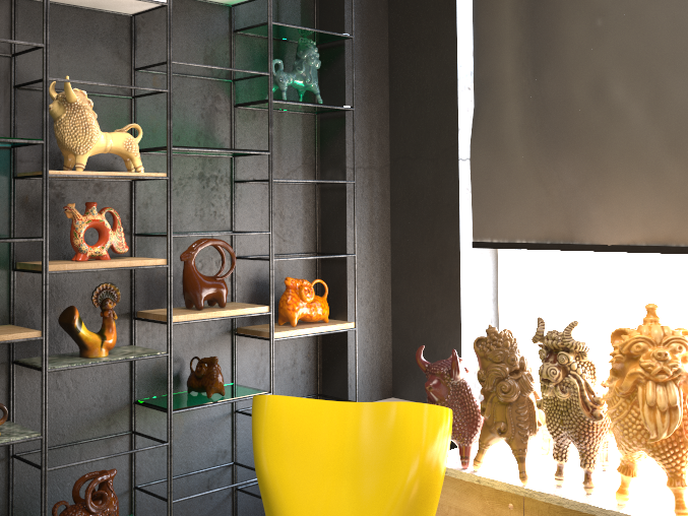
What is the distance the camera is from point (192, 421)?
153 inches

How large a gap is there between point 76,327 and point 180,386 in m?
0.69

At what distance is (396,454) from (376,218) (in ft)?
5.82

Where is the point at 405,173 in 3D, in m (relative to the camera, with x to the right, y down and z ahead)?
(0.30, -0.41, 4.33)

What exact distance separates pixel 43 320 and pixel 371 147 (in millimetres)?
1825

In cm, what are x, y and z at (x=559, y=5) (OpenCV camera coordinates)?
(89, -104, 363)

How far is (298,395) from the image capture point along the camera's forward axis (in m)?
4.29

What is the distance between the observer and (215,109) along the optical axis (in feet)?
12.8

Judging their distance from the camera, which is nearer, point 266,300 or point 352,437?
point 352,437

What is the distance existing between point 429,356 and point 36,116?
6.78 feet

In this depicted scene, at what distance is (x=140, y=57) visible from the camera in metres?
3.63

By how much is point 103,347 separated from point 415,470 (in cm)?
130

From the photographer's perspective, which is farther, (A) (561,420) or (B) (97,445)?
(B) (97,445)

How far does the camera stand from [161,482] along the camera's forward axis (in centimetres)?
379

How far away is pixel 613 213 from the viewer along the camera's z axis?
3521 mm

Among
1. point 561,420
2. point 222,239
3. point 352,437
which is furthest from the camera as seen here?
point 222,239

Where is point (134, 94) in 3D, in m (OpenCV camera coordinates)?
(-0.85, -0.66, 3.62)

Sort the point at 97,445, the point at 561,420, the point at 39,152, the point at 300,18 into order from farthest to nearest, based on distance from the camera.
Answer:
the point at 300,18 > the point at 97,445 > the point at 39,152 > the point at 561,420

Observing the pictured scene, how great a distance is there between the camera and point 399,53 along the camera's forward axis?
4.32m

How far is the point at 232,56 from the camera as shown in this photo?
3939 millimetres

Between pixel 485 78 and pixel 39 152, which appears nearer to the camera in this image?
pixel 39 152

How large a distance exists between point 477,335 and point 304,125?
1.28 meters

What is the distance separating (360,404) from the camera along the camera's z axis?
288cm
